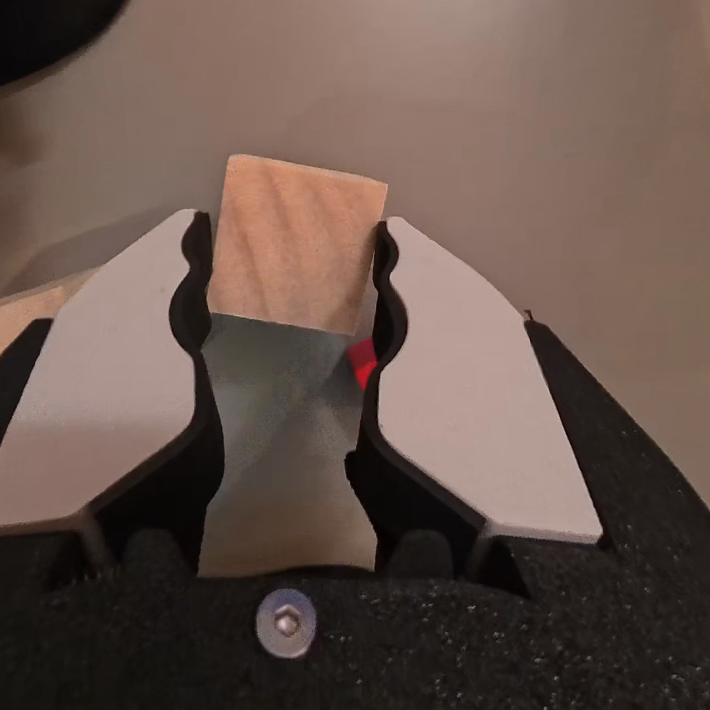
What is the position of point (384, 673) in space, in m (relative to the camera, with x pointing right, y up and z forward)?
(0.002, -0.027, 0.053)

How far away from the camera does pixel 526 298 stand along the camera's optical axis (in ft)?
0.674

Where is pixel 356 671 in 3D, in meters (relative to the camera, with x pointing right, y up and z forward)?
(-0.001, -0.027, 0.053)

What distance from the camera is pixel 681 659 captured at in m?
0.061

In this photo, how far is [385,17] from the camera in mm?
164

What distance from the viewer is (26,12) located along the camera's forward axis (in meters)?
0.135

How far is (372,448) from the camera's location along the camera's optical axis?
0.075 metres

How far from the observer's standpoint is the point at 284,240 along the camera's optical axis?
4.81 inches

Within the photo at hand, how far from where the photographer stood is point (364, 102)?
173mm

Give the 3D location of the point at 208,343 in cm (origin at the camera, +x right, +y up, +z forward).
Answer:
(-5.6, 0.7, 19.6)

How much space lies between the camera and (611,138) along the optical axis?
0.189 m

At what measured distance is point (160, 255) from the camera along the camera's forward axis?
0.332 feet
